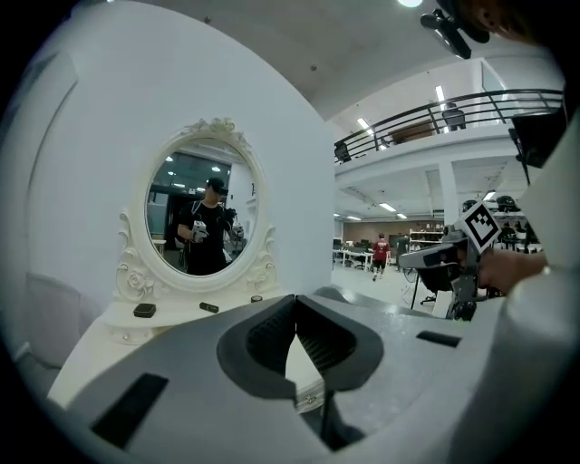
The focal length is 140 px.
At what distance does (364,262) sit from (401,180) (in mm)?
3560

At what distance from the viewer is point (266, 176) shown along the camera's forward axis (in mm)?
617

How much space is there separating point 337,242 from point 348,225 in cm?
88.5

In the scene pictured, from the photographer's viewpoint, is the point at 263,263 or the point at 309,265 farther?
the point at 309,265

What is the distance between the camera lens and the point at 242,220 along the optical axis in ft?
1.885

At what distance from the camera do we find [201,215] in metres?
0.481

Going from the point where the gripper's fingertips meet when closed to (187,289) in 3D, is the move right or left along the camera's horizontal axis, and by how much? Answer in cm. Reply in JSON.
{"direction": "left", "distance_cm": 38.9}

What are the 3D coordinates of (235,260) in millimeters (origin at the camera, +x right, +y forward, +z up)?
(-239, 549, -131)

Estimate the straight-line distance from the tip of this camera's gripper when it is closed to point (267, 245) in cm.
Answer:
51.8

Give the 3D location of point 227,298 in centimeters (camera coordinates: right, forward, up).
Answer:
(-26.1, 49.8, -28.4)

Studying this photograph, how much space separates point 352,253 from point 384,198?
251.9 centimetres

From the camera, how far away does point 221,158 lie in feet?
1.650

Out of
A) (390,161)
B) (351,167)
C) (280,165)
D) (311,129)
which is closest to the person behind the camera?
(280,165)

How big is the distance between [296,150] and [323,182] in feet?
0.916

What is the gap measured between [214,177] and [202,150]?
0.405 feet

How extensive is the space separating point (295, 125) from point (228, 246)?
801mm

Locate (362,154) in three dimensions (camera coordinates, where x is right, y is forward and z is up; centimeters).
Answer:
(168.5, 275.3, 177.9)

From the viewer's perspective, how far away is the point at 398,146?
5.878 feet

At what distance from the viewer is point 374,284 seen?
3313 mm

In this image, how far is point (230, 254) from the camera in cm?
54.4

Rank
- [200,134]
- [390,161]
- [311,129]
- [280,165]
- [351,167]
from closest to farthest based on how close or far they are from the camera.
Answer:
[200,134], [280,165], [311,129], [390,161], [351,167]

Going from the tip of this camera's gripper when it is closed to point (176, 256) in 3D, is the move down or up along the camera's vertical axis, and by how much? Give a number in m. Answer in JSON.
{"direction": "down", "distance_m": 0.045}

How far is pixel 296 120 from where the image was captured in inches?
28.78

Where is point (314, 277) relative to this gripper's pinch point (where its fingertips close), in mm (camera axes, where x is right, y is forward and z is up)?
(138, 734, -256)

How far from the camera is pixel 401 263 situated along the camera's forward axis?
0.194 m

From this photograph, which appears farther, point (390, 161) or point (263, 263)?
point (390, 161)
